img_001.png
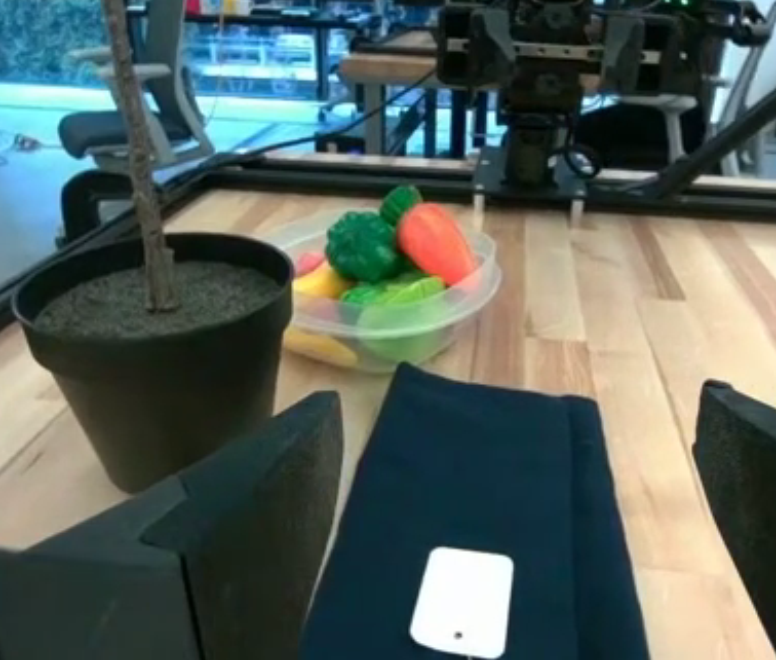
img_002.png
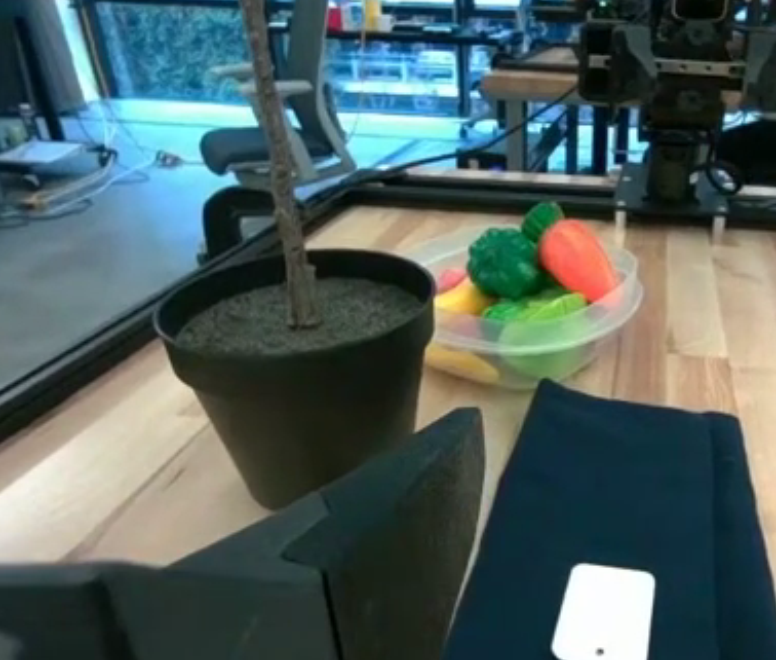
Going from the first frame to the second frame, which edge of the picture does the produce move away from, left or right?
left

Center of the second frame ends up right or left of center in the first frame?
left

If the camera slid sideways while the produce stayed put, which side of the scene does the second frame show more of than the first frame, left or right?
left

